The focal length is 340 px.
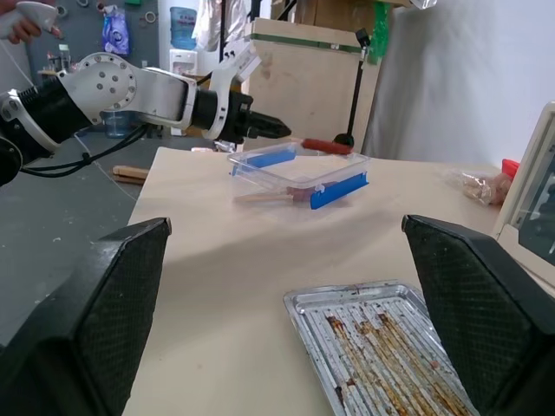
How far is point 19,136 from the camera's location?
12.52 inches

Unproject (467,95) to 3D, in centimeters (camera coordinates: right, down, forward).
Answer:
(57.2, -32.5, 98.3)

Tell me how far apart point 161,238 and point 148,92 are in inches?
12.04

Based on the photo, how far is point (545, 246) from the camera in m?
0.35

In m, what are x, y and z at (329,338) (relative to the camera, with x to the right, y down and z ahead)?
(0.045, 0.101, 0.262)

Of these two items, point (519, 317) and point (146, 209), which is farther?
point (146, 209)

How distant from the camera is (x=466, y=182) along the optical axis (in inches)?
23.71

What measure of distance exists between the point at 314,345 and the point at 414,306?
0.11 metres

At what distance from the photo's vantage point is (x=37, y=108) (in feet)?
1.04

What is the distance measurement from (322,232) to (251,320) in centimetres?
18.4

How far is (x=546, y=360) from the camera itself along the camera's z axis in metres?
0.05

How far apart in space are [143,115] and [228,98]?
99mm

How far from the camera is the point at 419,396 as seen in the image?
22.2 centimetres

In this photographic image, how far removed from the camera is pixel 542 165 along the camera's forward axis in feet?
1.14

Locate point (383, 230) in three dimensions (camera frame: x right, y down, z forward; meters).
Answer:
(0.148, 0.031, 0.447)

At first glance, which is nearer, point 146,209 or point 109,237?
point 109,237

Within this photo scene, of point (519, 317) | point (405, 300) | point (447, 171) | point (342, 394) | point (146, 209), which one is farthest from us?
point (447, 171)

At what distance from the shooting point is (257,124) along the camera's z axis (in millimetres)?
441

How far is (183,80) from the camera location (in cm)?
37.4

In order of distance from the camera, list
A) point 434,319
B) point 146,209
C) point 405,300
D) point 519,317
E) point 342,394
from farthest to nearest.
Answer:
point 146,209 > point 405,300 > point 342,394 > point 434,319 > point 519,317

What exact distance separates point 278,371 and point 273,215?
9.65 inches
